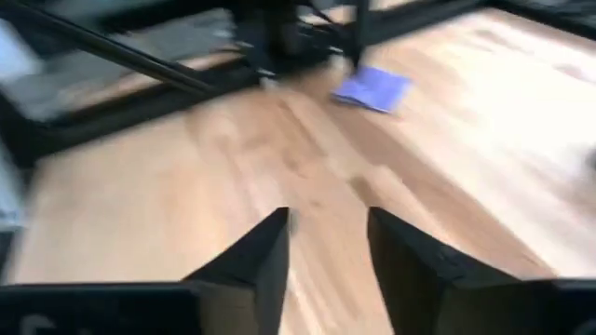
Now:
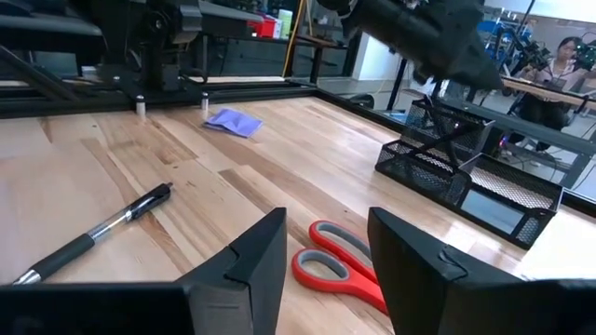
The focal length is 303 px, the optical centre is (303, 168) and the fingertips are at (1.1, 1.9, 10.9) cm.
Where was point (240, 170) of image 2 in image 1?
[374, 176]
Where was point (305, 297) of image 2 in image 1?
out of view
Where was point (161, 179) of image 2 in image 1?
[283, 198]
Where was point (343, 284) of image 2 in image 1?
out of view
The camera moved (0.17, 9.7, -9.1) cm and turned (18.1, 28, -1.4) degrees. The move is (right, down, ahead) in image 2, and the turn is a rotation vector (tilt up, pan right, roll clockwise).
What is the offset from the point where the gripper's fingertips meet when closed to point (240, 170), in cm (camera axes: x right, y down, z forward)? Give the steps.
Same point in image 1: (374, 176)
Lens distortion: small
Corrected for the turn = (374, 176) rotated by (-18.1, -28, 1.4) degrees = (220, 278)
Shift in y = 278 − 170 = 108 px
Pixels from centre = 278 − 168 = 110 px
Depth = (focal length × move down − pixels from centre × move ahead) / shift = (303 × 9.7 − 110 × (-9.1)) / 108 = (2939.1 − (-1001)) / 108 = 3940.1 / 108 = 36.5 cm
Right of the camera = (x − centre x) × depth / focal length = (240 − 303) × 36.5 / 303 = -7.6 cm
Down from the camera = (y − centre y) × depth / focal length = (170 − 168) × 36.5 / 303 = 0.2 cm
From the fingertips = (right, down, depth) − fingertips = (-7.6, 0.2, 36.5) − (1.1, 1.9, 10.9) = (-8.7, -1.7, 25.6) cm
Between the fingers? no
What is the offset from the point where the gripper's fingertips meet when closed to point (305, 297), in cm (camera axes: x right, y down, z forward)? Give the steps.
Same point in image 1: out of view, so can't triangulate
Depth by eye ≈ 21.9 cm
Right of the camera = (x − centre x) × depth / focal length = (305 − 303) × 21.9 / 303 = 0.1 cm
Down from the camera = (y − centre y) × depth / focal length = (297 − 168) × 21.9 / 303 = 9.3 cm
From the fingertips = (right, down, depth) − fingertips = (0.1, 9.3, 21.9) − (1.1, 1.9, 10.9) = (-1.0, 7.4, 11.0) cm
Between the fingers? no
